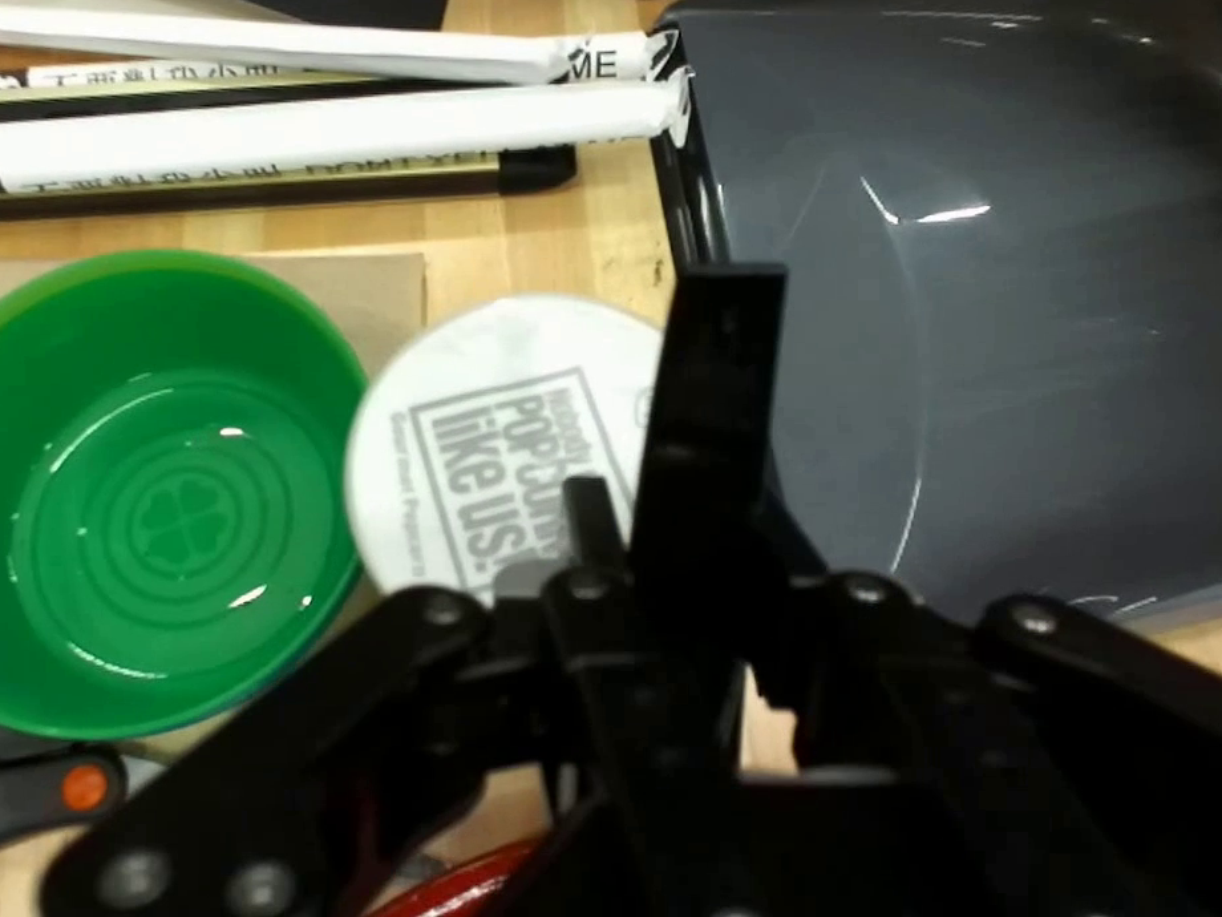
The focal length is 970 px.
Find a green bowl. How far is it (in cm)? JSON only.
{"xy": [116, 566], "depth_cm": 26.6}
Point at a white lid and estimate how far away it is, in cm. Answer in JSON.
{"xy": [505, 407], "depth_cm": 19.7}
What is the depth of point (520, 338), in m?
0.203
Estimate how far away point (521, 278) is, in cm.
31.1
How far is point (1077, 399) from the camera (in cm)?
28.1
